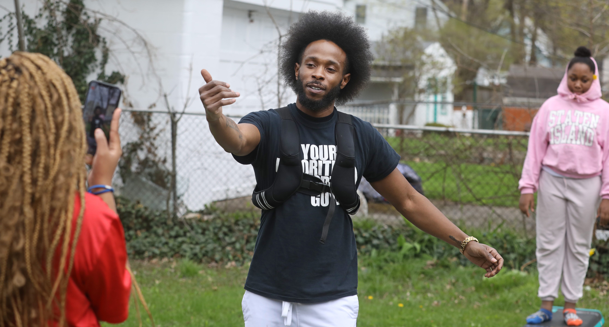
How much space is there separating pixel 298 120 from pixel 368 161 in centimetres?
43

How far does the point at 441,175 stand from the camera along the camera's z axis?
305 inches

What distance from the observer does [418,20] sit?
29047 millimetres

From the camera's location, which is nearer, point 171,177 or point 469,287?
point 469,287

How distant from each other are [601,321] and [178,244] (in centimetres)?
462

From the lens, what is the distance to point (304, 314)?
8.72 feet

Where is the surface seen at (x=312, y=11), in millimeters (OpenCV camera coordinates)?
(43, -872, 3248)

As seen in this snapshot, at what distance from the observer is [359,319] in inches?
198

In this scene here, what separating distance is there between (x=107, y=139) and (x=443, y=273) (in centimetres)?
503

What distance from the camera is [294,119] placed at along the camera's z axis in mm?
2803

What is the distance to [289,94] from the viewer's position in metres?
8.05

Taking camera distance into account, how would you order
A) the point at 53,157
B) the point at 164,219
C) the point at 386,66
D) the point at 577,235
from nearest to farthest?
the point at 53,157
the point at 577,235
the point at 164,219
the point at 386,66

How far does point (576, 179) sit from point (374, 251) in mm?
2526

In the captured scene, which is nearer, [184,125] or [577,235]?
[577,235]

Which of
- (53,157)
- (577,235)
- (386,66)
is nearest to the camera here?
(53,157)

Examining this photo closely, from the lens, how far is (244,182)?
8.78 meters

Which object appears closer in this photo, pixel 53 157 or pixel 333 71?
pixel 53 157

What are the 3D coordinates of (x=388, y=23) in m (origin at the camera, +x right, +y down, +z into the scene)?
(3.77, -6.32, 25.52)

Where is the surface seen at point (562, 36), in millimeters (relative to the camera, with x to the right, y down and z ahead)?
(8060, -3990, 17719)

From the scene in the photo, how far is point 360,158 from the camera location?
2.84 metres

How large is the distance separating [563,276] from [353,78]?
3.11 m

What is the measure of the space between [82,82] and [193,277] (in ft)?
11.3

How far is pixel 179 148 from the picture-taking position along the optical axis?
784 centimetres
